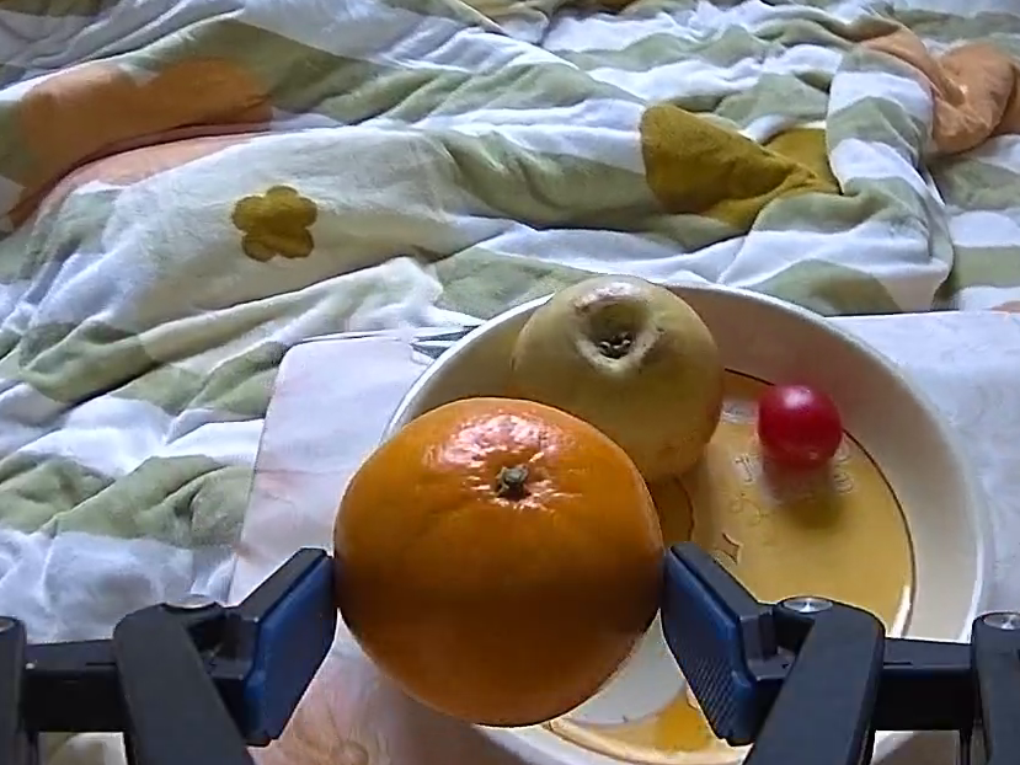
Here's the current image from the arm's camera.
**Question:** For someone behind the camera facing the same way, is the small red fruit located at (796, 417) on their right-hand side?
**Answer:** yes

**Question:** Poking the small red fruit located at (796, 417) so it drifts away from the big orange located at (496, 539): left or right side, as the camera sees it?
**Answer:** left

